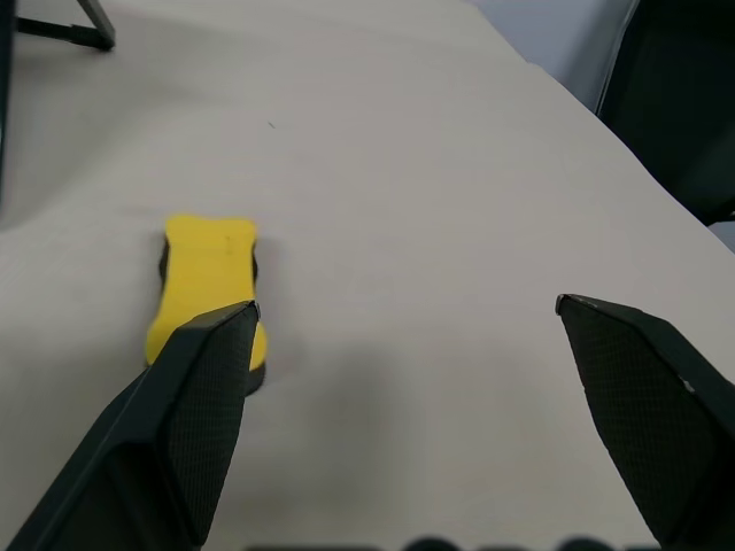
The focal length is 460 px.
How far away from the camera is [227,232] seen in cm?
16.1

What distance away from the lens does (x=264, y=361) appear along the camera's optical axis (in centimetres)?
14.0

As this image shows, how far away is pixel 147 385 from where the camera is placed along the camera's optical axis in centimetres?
6.5

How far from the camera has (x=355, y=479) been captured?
0.410 ft

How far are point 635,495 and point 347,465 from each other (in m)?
0.075

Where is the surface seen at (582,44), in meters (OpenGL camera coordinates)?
(0.381, 0.397, -0.770)

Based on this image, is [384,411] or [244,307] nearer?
[244,307]

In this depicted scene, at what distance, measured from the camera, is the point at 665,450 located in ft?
0.223

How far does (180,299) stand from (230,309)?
4.9cm

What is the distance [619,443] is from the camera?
7.9cm

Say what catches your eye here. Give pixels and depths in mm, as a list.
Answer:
- eraser [204, 281]: 143 mm

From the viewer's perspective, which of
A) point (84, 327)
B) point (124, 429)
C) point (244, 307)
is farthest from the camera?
point (84, 327)

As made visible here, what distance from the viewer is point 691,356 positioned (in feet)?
0.226

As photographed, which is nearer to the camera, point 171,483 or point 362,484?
point 171,483

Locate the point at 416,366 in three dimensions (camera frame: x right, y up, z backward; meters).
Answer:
(0.019, -0.032, -0.159)

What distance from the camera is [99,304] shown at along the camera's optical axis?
14.6 cm

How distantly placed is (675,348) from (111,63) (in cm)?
28.1

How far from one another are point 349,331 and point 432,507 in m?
0.064
